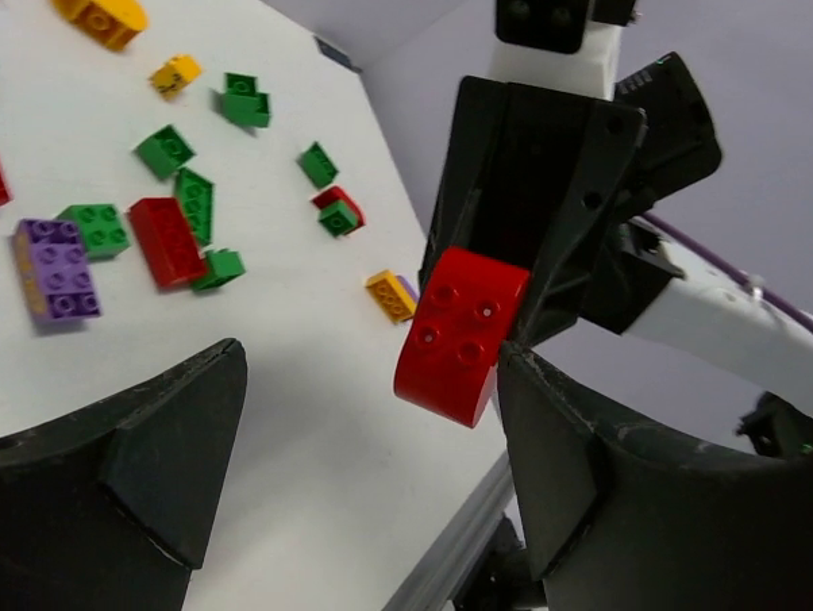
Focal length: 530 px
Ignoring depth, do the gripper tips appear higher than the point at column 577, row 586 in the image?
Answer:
Yes.
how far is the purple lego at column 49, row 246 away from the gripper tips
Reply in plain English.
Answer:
The purple lego at column 49, row 246 lies roughly 251 millimeters from the fingertips.
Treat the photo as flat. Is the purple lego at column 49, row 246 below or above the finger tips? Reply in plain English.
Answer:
In the photo, the purple lego at column 49, row 246 is above the finger tips.
